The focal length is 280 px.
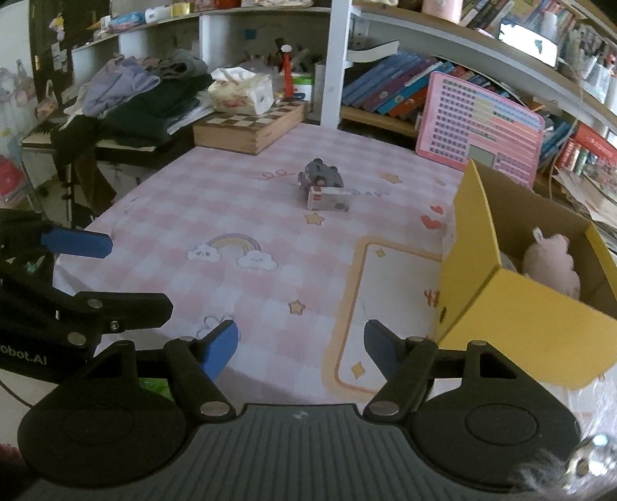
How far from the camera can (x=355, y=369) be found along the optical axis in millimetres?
233

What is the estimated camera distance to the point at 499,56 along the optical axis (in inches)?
17.70

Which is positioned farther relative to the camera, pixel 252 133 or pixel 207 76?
pixel 207 76

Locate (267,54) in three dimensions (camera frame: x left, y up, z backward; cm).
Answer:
(10.3, 69.1, -80.7)

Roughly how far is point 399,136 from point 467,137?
0.608ft

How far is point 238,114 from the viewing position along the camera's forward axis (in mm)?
545

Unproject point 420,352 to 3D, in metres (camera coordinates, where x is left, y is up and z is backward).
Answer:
(-0.040, -0.032, -0.085)

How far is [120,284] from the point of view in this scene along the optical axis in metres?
0.28

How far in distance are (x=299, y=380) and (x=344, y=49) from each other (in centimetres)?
63.5

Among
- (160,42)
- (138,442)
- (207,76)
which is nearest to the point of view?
(138,442)

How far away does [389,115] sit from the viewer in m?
0.65

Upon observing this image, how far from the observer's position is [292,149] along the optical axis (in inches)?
21.17

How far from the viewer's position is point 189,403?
0.183ft

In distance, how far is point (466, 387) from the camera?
0.06 m

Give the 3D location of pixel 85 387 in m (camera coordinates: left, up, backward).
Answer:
(0.053, -0.033, -0.052)

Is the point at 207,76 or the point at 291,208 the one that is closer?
the point at 291,208

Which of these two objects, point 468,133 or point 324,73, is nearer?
point 468,133

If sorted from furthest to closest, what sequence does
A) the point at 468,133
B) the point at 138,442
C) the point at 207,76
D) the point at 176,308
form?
the point at 207,76 → the point at 468,133 → the point at 176,308 → the point at 138,442

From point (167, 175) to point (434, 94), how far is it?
0.58 meters

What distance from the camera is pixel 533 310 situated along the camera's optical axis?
16.9 centimetres

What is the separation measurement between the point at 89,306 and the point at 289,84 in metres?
0.71

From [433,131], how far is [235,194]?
465mm

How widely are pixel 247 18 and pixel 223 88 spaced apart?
537 mm
